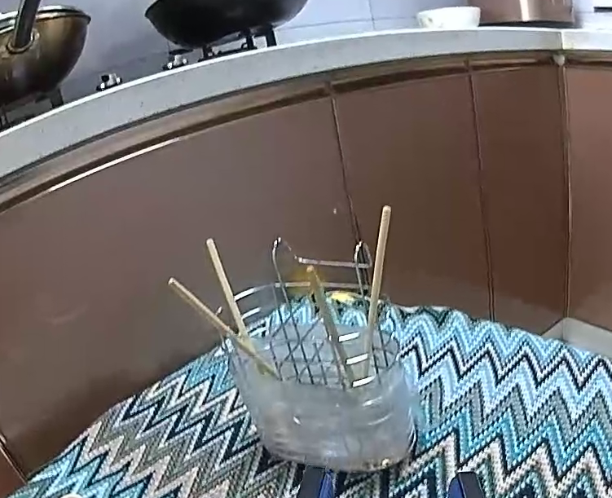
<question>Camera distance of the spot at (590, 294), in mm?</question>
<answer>I'd estimate 1067 millimetres.</answer>
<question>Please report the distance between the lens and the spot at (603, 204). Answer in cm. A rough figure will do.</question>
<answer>Maybe 96 centimetres.</answer>
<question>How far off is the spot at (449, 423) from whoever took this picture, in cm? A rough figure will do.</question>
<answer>Estimated at 40 centimetres.</answer>
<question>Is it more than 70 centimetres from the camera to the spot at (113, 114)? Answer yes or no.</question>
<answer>no</answer>
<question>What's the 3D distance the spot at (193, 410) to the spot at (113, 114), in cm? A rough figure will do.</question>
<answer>Looks like 33 centimetres.</answer>
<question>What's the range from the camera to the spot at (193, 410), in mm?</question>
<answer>About 505 millimetres from the camera.</answer>
